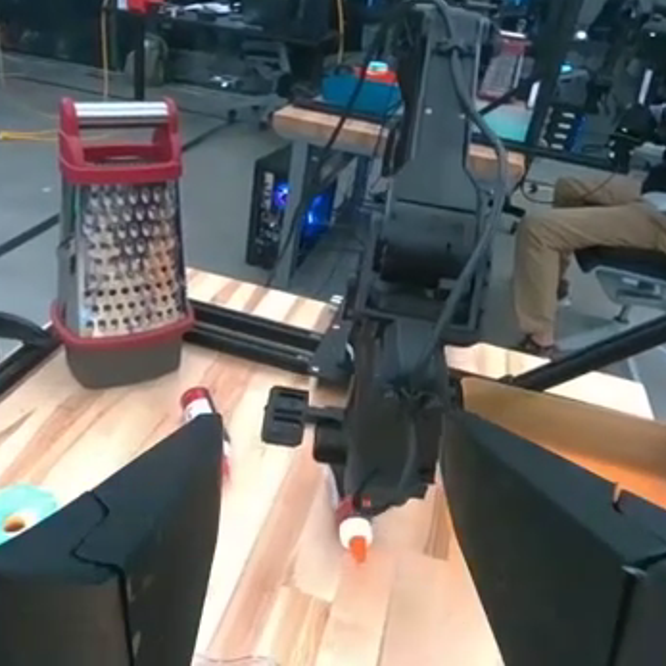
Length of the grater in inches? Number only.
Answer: 12.2
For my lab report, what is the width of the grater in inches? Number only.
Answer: 5.1
